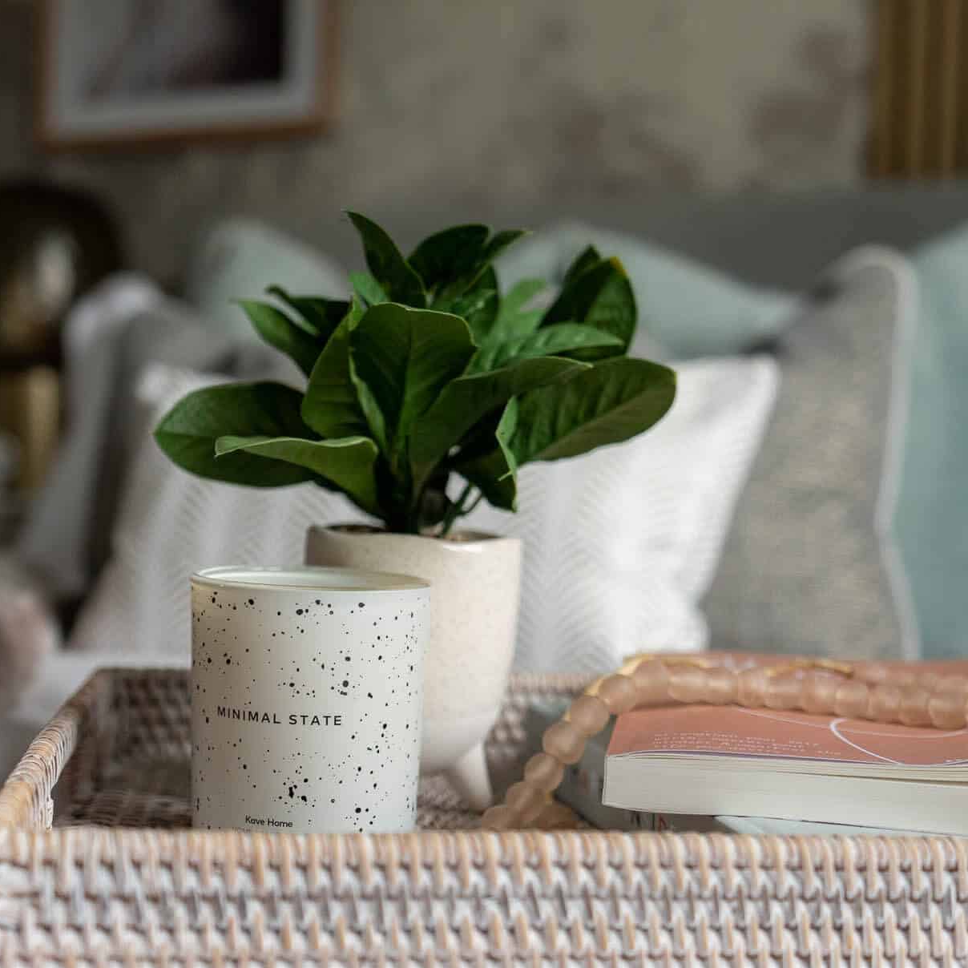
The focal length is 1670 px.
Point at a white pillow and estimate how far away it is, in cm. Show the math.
Position in the image: (566, 525)
Edge pixels: (114, 554), (729, 510)
Size in pixels = √((729 − 114)² + (554 − 510)²) = 617 px
True size ≈ 37.8 cm
Depth = focal length × true size / size in pixels = 1670 × 37.8 / 617 = 102.3 cm
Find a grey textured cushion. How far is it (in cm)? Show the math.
Position in the image: (828, 481)
Edge pixels: (795, 651), (867, 248)
Size in pixels = √((867 − 795)² + (651 − 248)²) = 409 px
True size ≈ 26.9 cm
Depth = focal length × true size / size in pixels = 1670 × 26.9 / 409 = 109.8 cm
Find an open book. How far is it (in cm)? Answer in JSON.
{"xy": [878, 766], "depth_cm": 58.0}
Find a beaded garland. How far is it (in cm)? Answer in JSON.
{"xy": [744, 692], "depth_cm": 65.9}
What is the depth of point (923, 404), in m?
1.167
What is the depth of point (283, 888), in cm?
51.7
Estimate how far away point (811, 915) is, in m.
0.534
